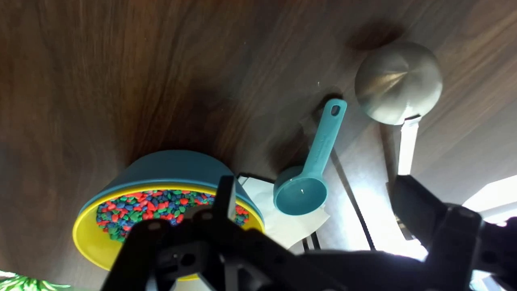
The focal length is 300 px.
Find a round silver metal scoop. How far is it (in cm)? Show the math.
Pixel: (399, 80)
Opposite edges: (355, 88), (423, 115)
Size in pixels = √((423 - 355)² + (115 - 88)²) = 73 px
Physical size ≈ 5.6 cm
Distance from the camera = focal length × physical size / size in pixels = 300 × 5.6 / 73 = 23.0 cm
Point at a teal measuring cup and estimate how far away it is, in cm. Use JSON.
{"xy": [300, 185], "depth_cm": 33.4}
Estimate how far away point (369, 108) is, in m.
0.24
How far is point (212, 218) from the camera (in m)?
0.11
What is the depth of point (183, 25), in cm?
21.6
